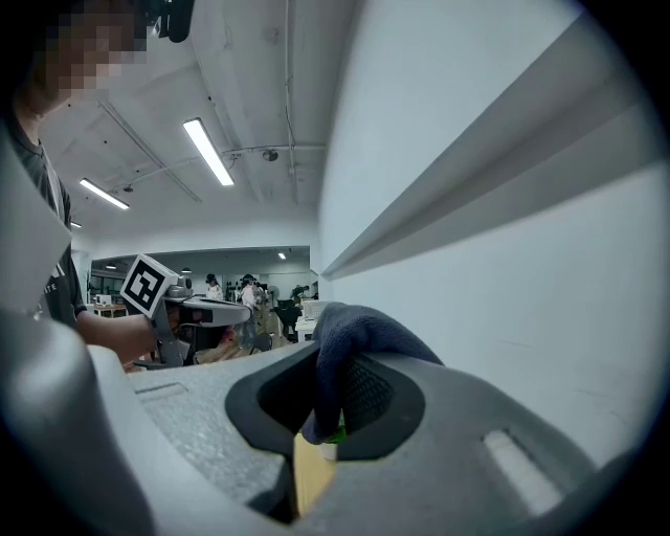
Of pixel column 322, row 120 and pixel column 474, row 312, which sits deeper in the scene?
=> pixel column 322, row 120
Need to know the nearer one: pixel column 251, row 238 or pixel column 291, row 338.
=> pixel column 291, row 338
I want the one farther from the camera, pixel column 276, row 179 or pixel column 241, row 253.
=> pixel column 241, row 253
